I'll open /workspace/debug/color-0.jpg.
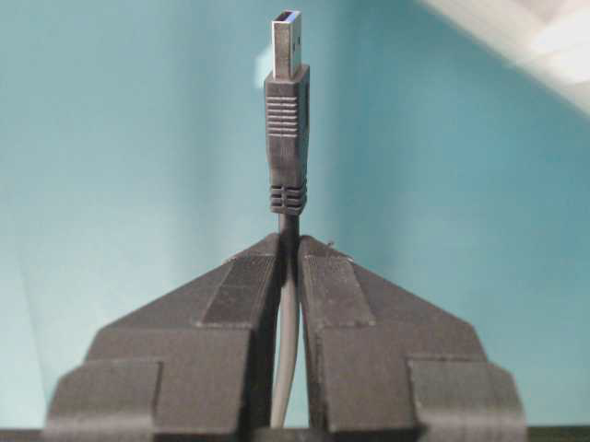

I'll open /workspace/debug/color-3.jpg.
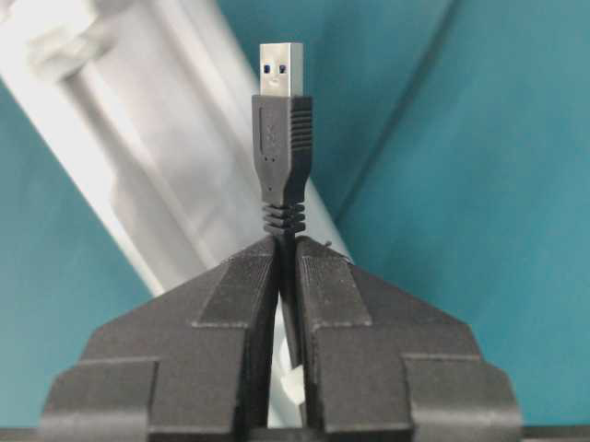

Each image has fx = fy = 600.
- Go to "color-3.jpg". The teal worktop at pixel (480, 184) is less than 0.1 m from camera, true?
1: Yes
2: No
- 2
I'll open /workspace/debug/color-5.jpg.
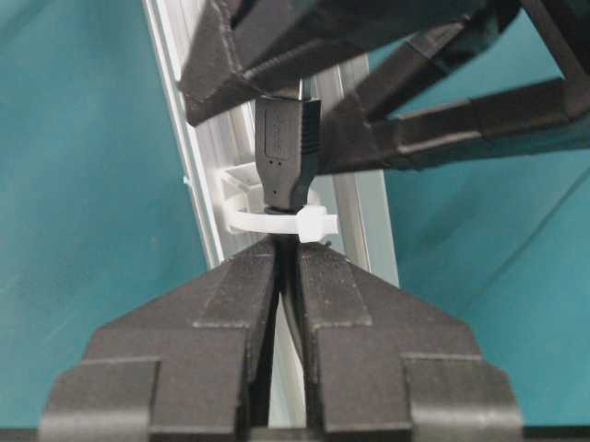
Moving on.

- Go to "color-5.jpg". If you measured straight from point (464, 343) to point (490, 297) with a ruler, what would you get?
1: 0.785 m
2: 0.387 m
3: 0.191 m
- 3
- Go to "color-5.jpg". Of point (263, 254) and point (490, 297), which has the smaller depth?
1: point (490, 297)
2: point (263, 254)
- 2
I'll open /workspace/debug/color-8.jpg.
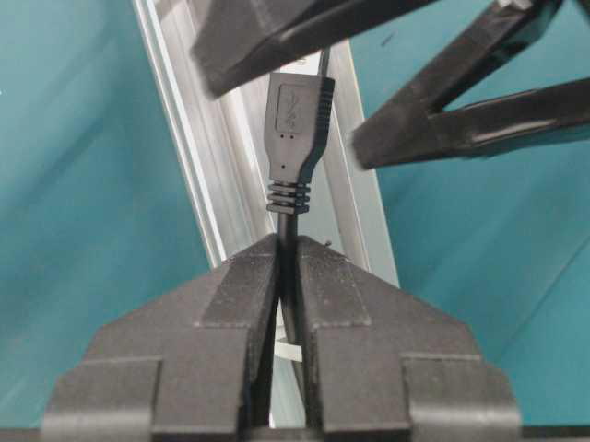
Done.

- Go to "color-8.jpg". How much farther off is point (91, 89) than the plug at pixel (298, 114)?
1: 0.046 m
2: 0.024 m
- 1
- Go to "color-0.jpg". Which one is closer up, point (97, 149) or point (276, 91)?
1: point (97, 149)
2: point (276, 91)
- 2
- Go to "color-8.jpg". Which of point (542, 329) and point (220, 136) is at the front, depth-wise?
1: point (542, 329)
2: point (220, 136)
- 2
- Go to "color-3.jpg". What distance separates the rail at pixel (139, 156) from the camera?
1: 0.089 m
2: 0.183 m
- 2
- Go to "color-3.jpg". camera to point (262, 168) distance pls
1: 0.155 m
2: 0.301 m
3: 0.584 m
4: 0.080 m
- 1
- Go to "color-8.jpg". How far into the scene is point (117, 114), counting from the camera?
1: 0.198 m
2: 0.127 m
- 1
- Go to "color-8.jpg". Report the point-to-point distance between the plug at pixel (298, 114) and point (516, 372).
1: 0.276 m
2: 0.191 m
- 2
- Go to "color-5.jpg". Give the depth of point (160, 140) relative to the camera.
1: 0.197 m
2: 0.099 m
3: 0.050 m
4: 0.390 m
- 1
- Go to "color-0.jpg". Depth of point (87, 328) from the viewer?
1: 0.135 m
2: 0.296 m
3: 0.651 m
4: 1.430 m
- 2
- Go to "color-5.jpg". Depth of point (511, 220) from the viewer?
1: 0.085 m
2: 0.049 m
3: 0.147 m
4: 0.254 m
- 4
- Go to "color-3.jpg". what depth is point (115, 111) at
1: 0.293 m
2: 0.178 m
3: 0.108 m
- 2
